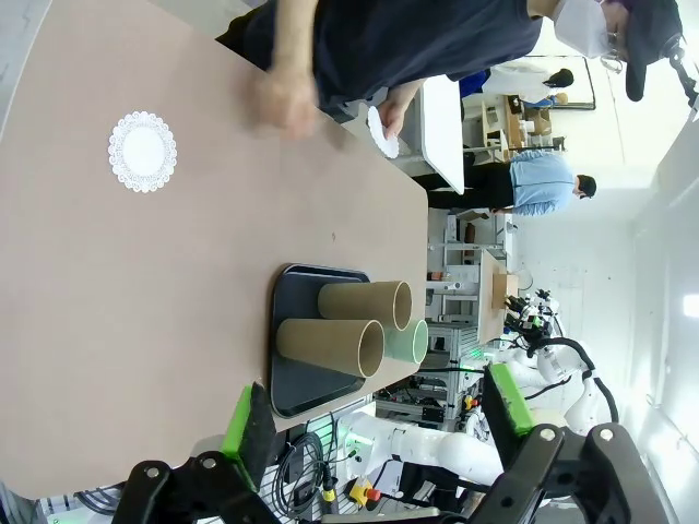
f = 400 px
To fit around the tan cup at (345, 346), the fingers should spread 2.8 in.
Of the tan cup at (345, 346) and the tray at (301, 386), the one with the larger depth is the tray.
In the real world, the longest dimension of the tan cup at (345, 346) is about 6.7 in.
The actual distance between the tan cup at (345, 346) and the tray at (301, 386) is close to 7.6 in.
